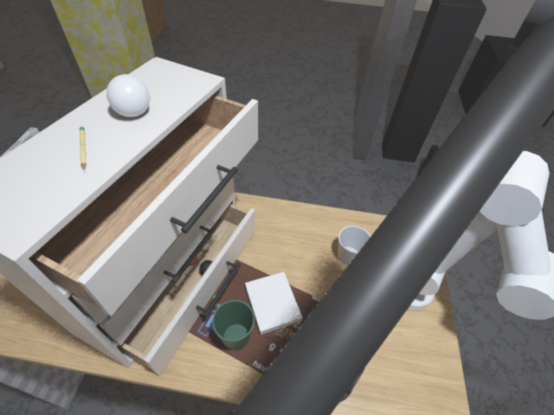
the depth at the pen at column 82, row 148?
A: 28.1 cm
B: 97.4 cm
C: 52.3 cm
C
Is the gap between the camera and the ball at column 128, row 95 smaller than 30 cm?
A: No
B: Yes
A
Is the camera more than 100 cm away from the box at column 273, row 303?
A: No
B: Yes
A
